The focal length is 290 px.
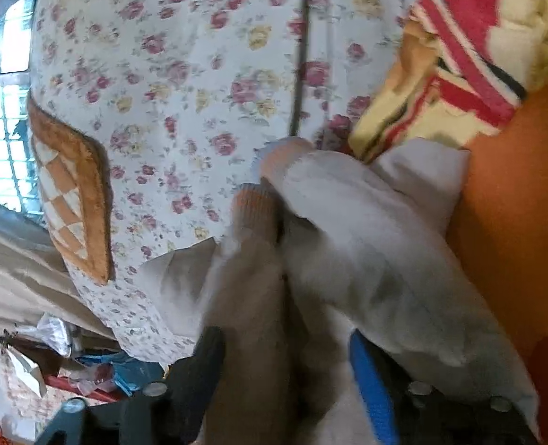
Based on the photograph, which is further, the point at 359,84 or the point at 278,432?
the point at 359,84

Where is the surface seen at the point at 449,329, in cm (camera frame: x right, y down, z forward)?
(5.6, 3.3, 7.6)

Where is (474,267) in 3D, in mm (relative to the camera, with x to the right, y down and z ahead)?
(83, 16, 99)

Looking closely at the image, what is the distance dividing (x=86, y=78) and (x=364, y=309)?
43.0 cm

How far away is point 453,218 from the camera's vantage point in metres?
0.120

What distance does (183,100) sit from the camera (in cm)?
31.2

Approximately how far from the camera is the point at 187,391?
70mm

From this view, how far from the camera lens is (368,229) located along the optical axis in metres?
0.112

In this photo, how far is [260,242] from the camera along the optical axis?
0.146m

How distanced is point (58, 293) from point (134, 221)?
0.752 meters

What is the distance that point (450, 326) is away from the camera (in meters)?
0.076

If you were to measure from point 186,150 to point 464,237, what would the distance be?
315mm

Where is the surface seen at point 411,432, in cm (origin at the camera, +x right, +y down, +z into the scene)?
(3.4, 5.1, 5.2)

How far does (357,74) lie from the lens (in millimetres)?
215

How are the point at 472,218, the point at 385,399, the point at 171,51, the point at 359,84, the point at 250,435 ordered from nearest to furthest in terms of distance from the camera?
the point at 385,399
the point at 250,435
the point at 472,218
the point at 359,84
the point at 171,51

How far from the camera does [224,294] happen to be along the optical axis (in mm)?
119

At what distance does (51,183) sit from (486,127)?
625 millimetres

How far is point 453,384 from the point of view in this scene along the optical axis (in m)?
0.067

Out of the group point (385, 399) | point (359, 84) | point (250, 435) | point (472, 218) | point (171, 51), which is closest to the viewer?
point (385, 399)

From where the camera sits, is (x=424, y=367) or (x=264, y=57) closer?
(x=424, y=367)

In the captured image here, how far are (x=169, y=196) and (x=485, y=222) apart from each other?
15.15 inches

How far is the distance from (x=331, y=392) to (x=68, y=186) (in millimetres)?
529

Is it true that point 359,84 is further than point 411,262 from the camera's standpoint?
Yes
